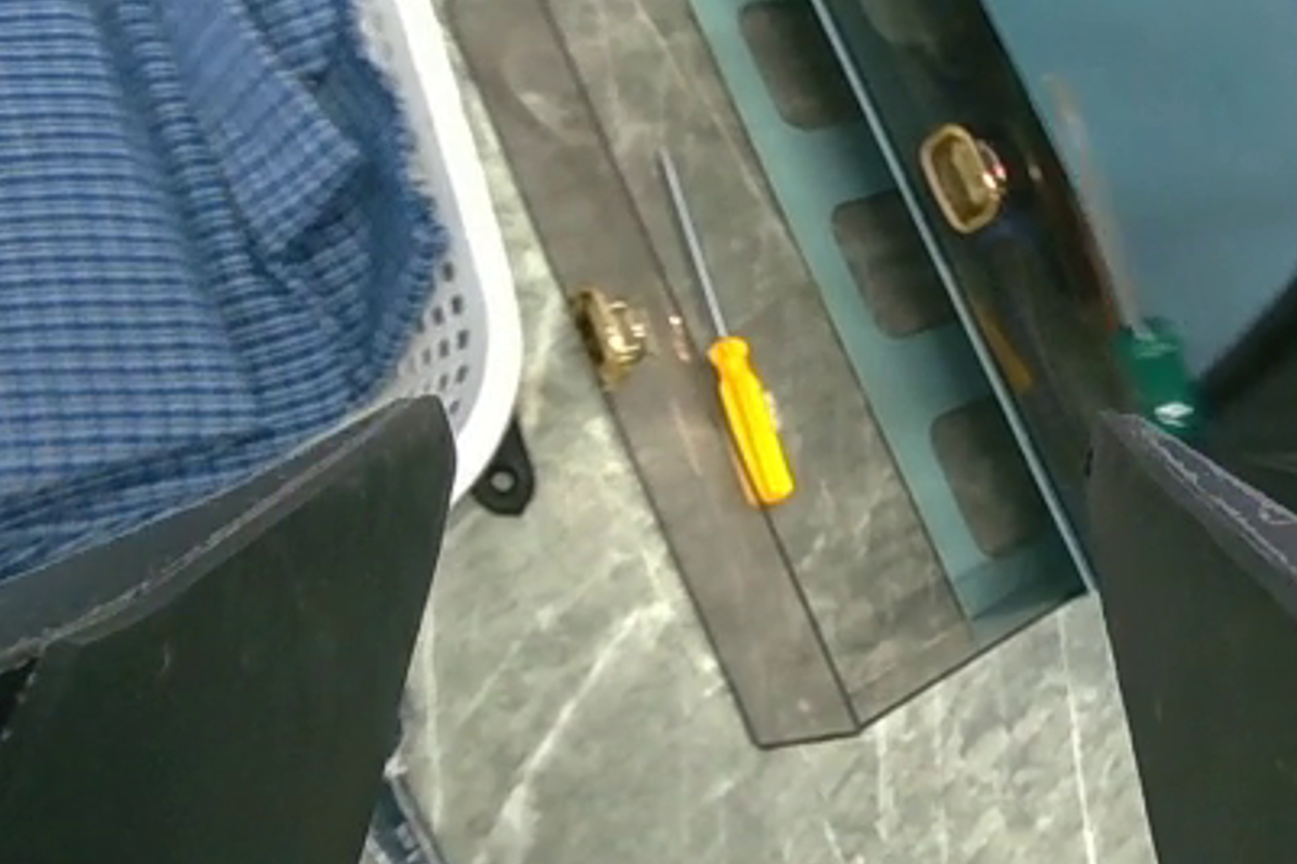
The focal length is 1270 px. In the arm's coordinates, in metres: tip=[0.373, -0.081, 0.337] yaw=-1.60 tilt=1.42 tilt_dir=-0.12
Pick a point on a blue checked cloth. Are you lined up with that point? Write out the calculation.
Blue checked cloth: pixel (114, 237)
Where the gripper would land if lowered straight down: (269, 770)
Gap right in the image ≈ -0.084 m
Gap up in the image ≈ 0.135 m
Image right, in the arm's axes = (cos(yaw), sin(yaw)) = (cos(-1.60), sin(-1.60)) = (-0.029, -1.000)
Image up, in the arm's axes = (-sin(yaw), cos(yaw)) = (1.000, -0.029)
Move = gap right * image right + gap up * image up = -0.084 * (-0.029, -1.000) + 0.135 * (1.000, -0.029) = (0.137, 0.080) m
Target = tip + move = (0.373, -0.081) + (0.137, 0.080) = (0.510, -0.001) m
Distance to move = sqrt(0.137^2 + 0.080^2) = 0.159 m
Lined up (within 0.02 m)? 0.159 >= 0.02, so no
